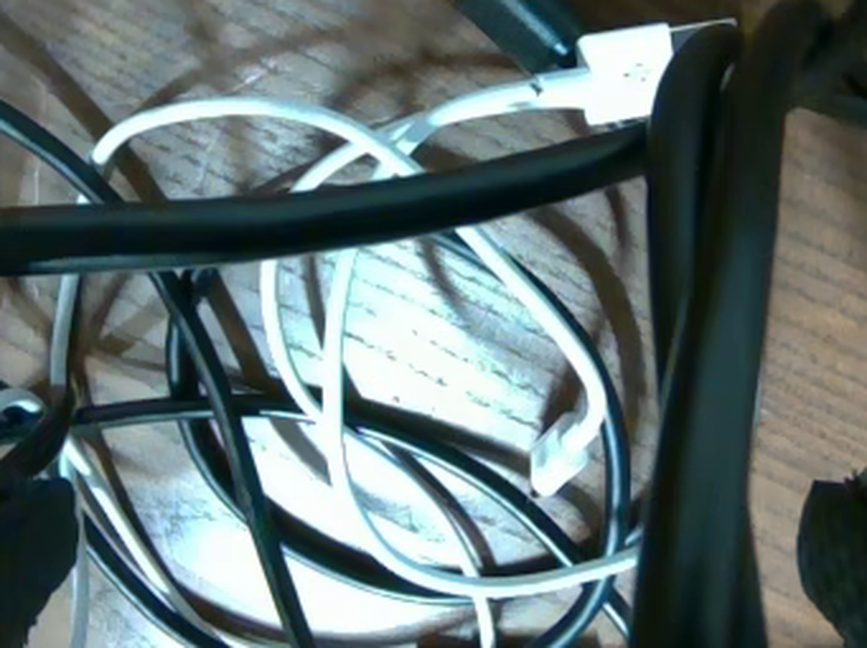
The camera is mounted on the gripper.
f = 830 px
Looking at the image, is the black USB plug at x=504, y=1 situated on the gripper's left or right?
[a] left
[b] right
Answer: [b]
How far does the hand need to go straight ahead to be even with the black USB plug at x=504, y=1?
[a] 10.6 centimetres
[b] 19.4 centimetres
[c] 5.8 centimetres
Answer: [c]
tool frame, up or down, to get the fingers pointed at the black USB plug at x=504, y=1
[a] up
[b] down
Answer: [a]
